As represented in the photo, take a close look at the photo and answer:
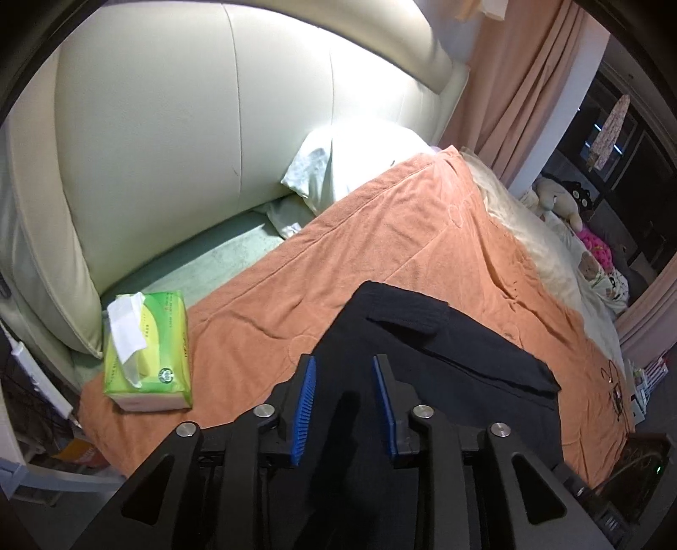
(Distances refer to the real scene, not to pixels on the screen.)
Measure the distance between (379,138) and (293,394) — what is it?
538mm

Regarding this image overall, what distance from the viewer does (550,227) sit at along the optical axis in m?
1.12

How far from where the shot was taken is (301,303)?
1.177ft

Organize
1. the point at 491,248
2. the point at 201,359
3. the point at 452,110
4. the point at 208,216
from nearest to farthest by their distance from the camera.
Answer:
1. the point at 201,359
2. the point at 208,216
3. the point at 491,248
4. the point at 452,110

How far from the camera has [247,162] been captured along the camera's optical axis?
317mm

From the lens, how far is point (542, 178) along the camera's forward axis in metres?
1.13

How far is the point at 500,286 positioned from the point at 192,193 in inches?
26.82

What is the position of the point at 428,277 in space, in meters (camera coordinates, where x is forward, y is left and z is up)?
(0.402, -0.146, 0.025)

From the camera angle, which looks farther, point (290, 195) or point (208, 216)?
point (290, 195)

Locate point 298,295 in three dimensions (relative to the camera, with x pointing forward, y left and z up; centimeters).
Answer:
(35.9, 5.5, -0.3)

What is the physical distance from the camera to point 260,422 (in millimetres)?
72

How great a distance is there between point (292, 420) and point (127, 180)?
28.0 cm

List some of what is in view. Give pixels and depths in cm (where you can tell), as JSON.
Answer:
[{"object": "green tissue box", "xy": [146, 351]}, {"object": "orange blanket", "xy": [360, 237], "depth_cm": 38.9}, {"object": "cream padded headboard", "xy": [191, 106], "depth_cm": 19.4}]

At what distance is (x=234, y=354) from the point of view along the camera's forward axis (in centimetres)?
28.9

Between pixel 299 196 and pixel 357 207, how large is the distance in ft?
0.45

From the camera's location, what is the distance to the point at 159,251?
30.0 cm

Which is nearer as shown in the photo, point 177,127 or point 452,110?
point 177,127

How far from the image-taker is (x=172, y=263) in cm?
33.9
